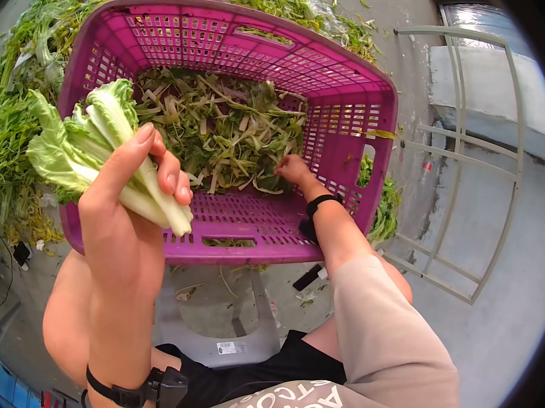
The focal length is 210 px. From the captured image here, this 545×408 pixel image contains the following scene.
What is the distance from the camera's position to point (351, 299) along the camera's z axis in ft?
0.82

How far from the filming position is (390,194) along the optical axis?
92.0cm

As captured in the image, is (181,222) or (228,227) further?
(228,227)

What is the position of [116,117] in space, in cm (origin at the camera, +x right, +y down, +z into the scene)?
(-10.8, -6.2, 10.8)

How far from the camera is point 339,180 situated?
1.785 feet

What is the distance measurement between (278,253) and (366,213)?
0.23m

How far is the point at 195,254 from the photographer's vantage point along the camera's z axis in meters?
0.32

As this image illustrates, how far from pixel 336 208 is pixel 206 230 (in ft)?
0.87

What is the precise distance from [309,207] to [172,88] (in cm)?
50.8

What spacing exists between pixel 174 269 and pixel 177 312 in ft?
0.82

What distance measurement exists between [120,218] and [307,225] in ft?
1.40

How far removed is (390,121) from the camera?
0.39m

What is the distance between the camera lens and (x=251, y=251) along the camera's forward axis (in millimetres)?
369

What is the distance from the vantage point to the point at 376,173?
0.43 metres

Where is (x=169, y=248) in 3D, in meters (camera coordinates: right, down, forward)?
(-0.172, 0.076, 0.317)

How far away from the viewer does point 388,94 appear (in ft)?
1.20

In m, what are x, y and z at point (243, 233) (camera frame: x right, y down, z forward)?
(-0.060, 0.062, 0.439)

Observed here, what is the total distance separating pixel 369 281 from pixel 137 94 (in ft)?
2.25

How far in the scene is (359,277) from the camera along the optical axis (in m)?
0.26
